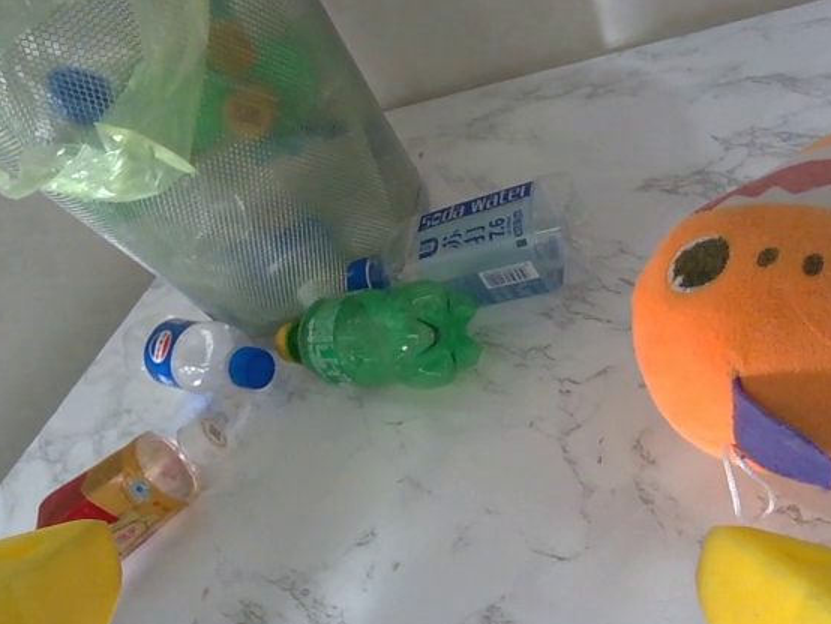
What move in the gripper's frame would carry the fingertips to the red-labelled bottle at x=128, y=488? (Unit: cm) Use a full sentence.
Using the gripper's own axes, the move from the fingertips to the red-labelled bottle at x=128, y=488 is 18.0 cm to the left, 17.9 cm down and 22.7 cm forward.
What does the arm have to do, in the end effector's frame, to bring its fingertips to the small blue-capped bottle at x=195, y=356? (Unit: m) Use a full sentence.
The hand-frame displacement from the fingertips to the small blue-capped bottle at x=195, y=356 is 0.160 m to the left, 0.131 m down and 0.320 m forward.
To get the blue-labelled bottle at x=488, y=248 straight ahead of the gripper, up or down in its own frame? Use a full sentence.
In the gripper frame, the vertical direction toward the blue-labelled bottle at x=488, y=248 is down.
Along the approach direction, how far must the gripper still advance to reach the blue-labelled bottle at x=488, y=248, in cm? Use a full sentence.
The along-axis distance from the fingertips to the blue-labelled bottle at x=488, y=248 works out to 25.3 cm.
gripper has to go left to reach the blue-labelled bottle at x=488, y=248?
Nope
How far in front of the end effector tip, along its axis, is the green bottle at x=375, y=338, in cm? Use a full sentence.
The along-axis distance from the fingertips to the green bottle at x=375, y=338 works out to 23.1 cm.
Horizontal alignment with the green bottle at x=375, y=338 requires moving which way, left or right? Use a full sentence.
Measured against the claw, the green bottle at x=375, y=338 lies left.
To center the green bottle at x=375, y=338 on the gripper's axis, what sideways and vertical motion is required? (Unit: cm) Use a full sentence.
The alignment correction needed for the green bottle at x=375, y=338 in the gripper's frame is 1.9 cm to the left and 7.3 cm down.
